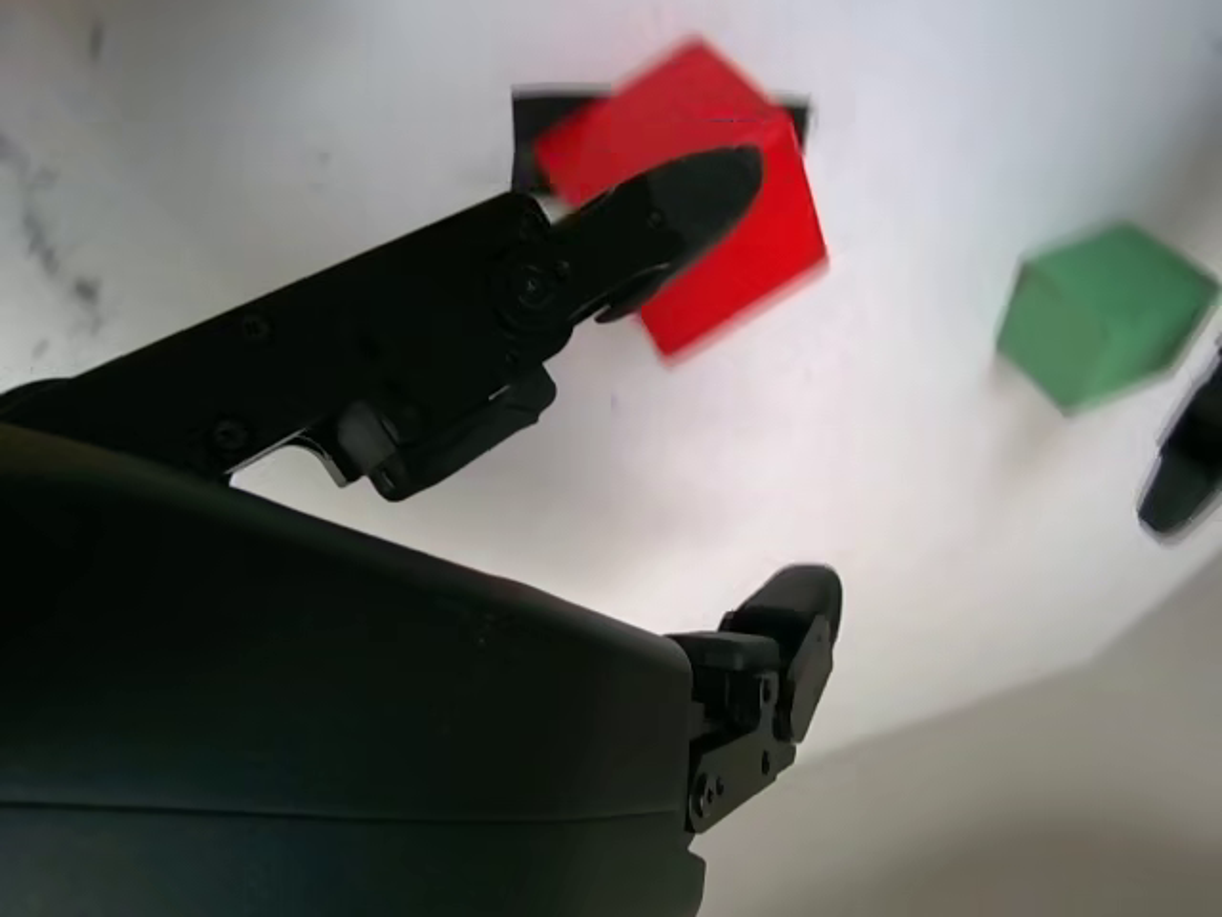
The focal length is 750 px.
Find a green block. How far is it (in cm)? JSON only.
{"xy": [1110, 306], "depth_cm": 26.6}
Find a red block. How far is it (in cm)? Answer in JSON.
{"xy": [690, 106], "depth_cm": 16.7}
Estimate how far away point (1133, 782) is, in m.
0.968
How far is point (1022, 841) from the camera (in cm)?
93.1
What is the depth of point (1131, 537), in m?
0.592
